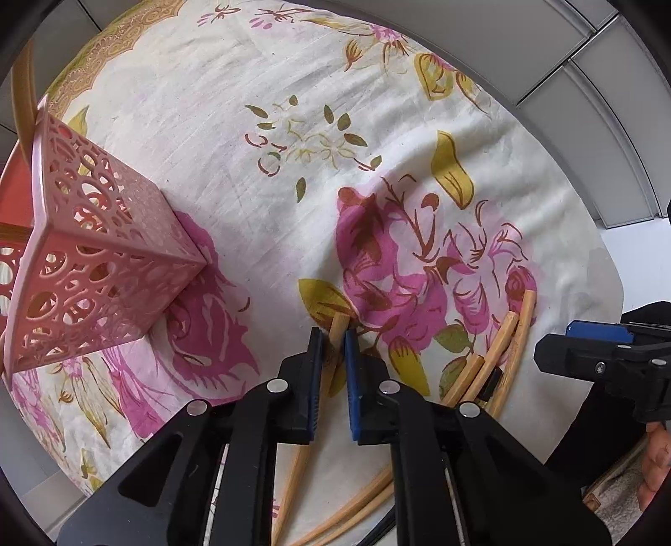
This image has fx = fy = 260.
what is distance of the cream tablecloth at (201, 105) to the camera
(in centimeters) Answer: about 13.0cm
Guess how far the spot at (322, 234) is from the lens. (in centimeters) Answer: about 12.6cm
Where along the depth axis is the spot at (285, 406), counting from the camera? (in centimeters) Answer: about 7.4cm
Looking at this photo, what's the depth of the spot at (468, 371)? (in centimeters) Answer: about 12.7cm
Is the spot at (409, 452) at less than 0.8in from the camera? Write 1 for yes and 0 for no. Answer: 0
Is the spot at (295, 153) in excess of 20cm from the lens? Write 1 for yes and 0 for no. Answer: 0
